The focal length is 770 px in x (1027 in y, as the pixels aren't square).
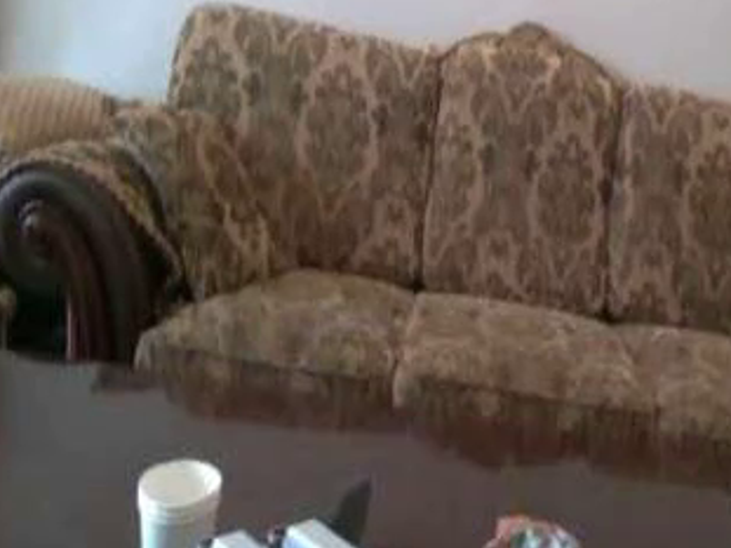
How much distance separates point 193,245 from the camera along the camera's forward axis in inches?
70.90

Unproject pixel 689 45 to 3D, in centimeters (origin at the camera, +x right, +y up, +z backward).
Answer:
(105.2, 55.9, -232.7)

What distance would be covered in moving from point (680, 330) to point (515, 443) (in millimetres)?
1102

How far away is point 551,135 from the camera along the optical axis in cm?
214.3

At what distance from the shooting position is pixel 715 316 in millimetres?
2045

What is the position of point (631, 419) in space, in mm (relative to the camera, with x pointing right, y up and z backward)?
(555, -229, -1529)

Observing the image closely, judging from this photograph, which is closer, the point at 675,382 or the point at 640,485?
the point at 640,485

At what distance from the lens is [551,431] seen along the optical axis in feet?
3.97

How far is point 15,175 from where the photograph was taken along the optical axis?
1.70 metres

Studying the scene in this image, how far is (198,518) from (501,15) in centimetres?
194.3

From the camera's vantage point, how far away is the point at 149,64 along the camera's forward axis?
255.5cm

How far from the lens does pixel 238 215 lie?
193.1 centimetres

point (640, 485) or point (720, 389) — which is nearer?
point (640, 485)

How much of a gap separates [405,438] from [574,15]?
1.59 metres

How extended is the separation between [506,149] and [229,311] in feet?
2.87

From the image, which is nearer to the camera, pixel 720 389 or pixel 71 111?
pixel 720 389

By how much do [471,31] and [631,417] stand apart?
4.005 feet

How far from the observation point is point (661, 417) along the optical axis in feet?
5.04

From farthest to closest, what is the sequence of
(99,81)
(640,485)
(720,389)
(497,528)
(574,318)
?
(99,81) > (574,318) > (720,389) > (640,485) > (497,528)

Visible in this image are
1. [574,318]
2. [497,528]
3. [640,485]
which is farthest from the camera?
[574,318]

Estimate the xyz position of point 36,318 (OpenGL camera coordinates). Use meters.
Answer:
(-0.686, -0.069, -1.785)

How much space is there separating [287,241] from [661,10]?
1297 millimetres

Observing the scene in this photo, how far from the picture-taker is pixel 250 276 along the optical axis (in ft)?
6.30
